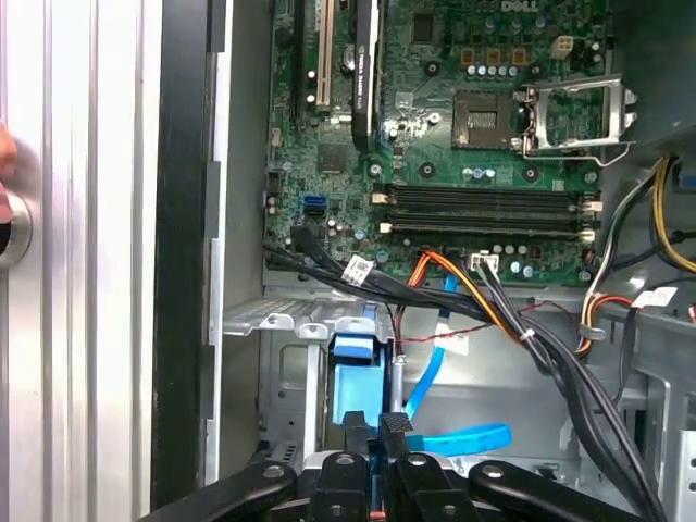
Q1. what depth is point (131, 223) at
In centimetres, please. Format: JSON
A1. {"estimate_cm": 35.9}

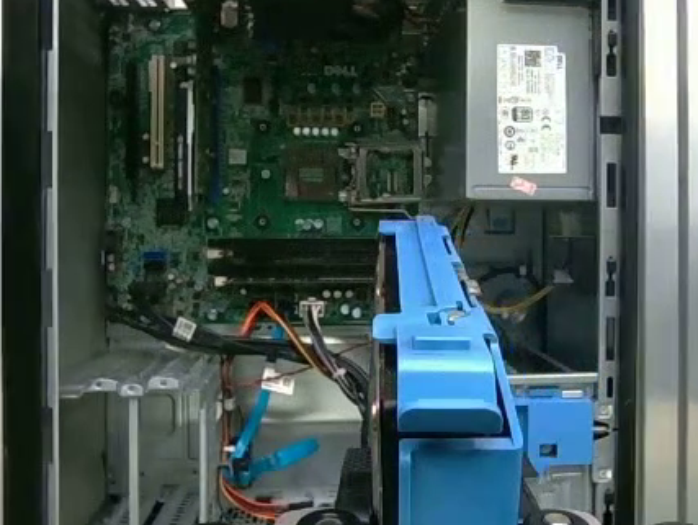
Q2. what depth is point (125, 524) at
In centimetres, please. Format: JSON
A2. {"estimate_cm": 46.8}

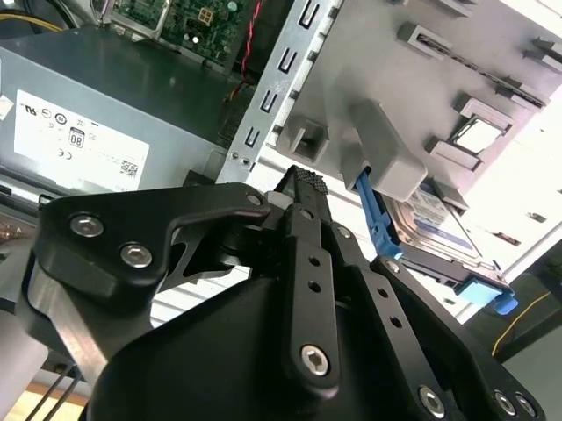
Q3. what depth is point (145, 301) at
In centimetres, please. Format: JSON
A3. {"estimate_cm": 7.1}

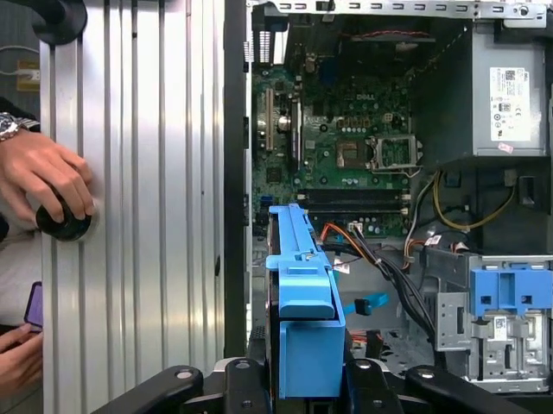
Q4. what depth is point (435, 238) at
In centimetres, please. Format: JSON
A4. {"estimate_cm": 42.3}

